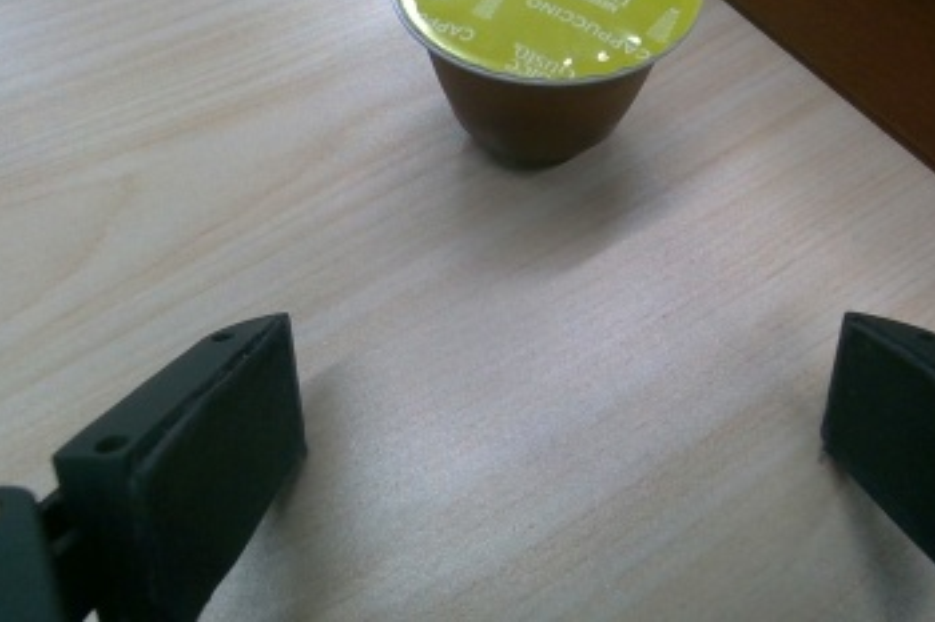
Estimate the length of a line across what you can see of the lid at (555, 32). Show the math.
Actual span ≈ 4.8 cm
Edge pixels: (410, 32), (687, 32)
Span in pixels = 687 − 410 = 277 px
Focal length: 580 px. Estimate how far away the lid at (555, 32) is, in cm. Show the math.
Depth = focal length × actual span ÷ span in pixels = 580 × 4.8 ÷ 277 = 10.1 cm
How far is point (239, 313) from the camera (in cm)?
11.5
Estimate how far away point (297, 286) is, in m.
0.118
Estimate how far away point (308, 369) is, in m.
0.110
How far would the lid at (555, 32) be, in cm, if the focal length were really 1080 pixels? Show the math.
Depth = focal length × actual span ÷ span in pixels = 1080 × 4.8 ÷ 277 = 18.7 cm
